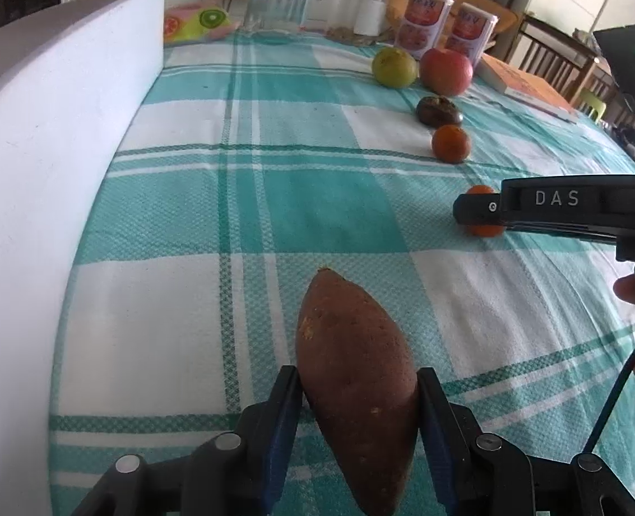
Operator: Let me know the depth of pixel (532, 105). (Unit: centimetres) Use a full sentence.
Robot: In camera coordinates, pixel (532, 105) has a depth of 45.9 cm.
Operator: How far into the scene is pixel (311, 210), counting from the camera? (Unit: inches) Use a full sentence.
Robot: In this image, the depth of pixel (311, 210) is roughly 7.6 in.
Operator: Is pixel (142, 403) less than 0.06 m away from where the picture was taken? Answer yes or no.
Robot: No
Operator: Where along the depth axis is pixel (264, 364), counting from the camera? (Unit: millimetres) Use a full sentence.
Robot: In this image, the depth of pixel (264, 364) is roughly 134 mm.
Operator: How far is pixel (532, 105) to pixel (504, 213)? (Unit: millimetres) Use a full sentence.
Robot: The Euclidean distance from pixel (532, 105) to pixel (504, 213) measures 498 mm.
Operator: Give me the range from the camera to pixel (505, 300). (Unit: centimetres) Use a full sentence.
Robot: The depth of pixel (505, 300) is 17.5 cm.
